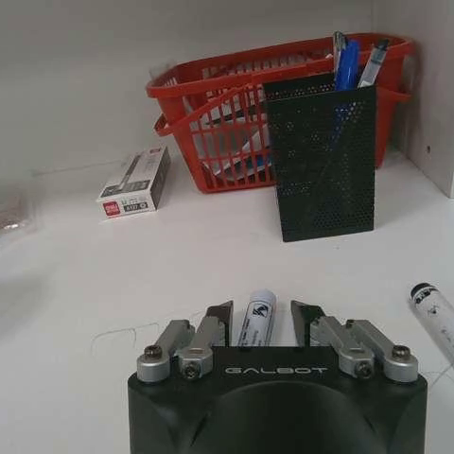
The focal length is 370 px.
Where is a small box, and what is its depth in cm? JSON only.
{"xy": [133, 181], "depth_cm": 40.0}
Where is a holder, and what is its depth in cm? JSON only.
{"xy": [325, 161], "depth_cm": 26.1}
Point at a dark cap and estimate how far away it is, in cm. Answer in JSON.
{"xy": [420, 287], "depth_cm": 20.8}
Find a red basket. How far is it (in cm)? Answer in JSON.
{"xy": [232, 114], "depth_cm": 33.0}
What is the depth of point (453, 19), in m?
0.27
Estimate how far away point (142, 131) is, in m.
0.52
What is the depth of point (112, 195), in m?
0.38
